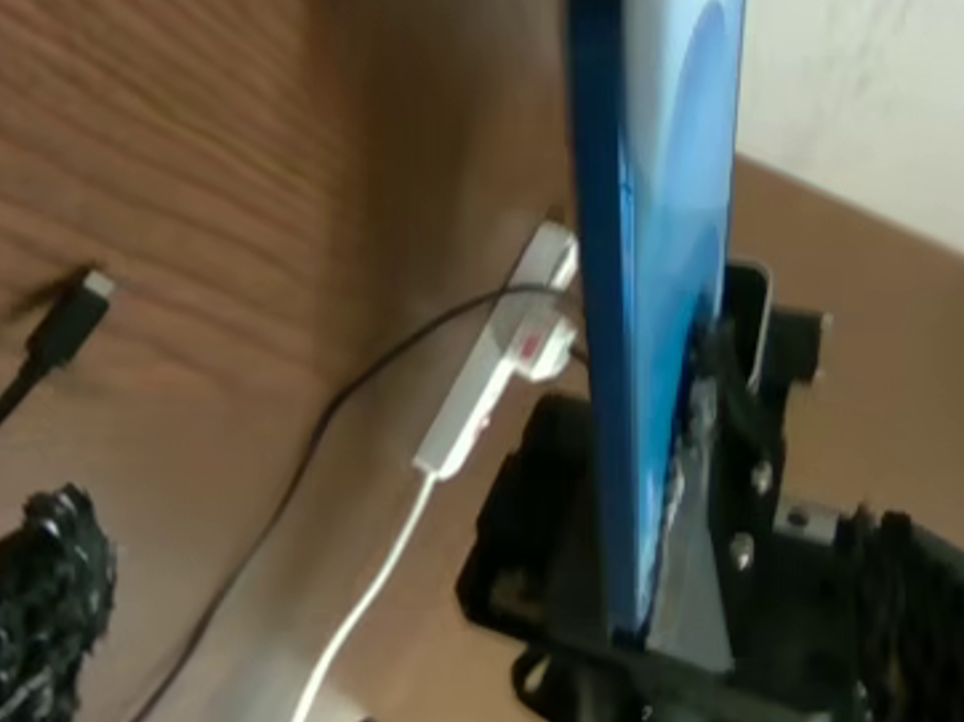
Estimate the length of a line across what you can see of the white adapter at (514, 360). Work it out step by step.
Real size ≈ 5.6 cm
Edges: (478, 341), (546, 378)
Size in the image = √((546 - 478)² + (378 - 341)²) = 77 px
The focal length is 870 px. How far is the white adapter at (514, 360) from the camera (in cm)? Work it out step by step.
Distance = focal length · real size / size in the image = 870 · 5.6 / 77 = 63.3 cm
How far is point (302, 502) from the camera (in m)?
0.480
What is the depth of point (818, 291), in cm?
96.9
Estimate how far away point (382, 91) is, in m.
0.339
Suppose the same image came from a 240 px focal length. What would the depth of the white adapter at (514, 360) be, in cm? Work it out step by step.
Distance = focal length · real size / size in the image = 240 · 5.6 / 77 = 17.5 cm
